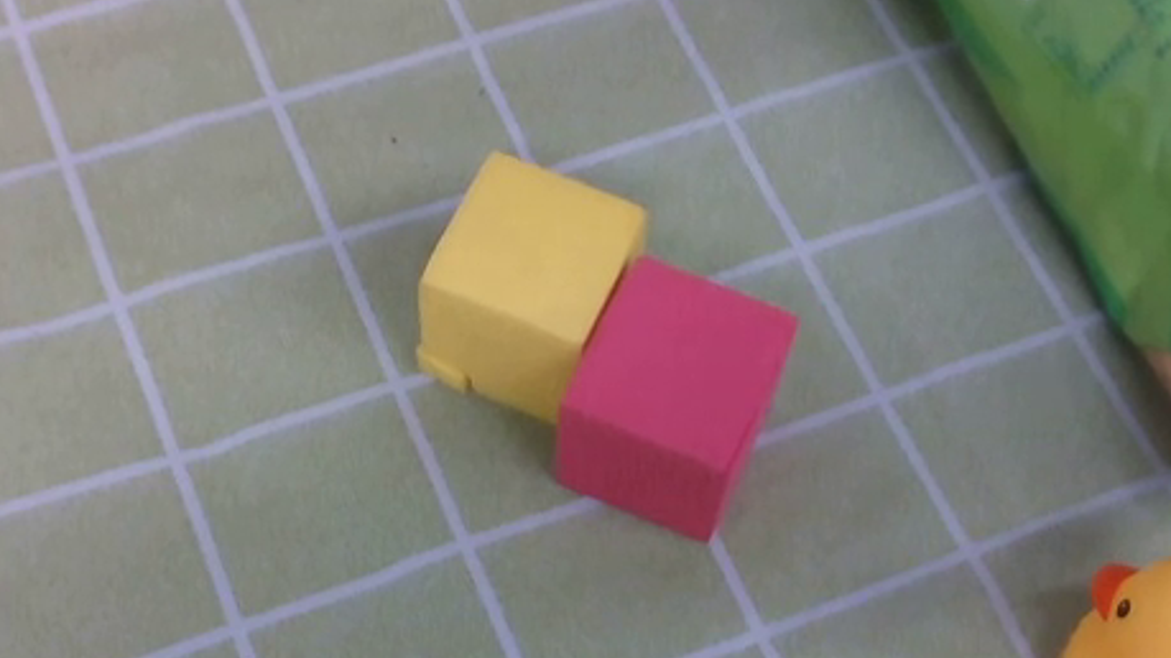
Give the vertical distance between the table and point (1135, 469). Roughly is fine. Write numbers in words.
Zero inches
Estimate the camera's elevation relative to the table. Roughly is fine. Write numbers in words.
Twelve inches
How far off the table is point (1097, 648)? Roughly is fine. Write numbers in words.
One inch
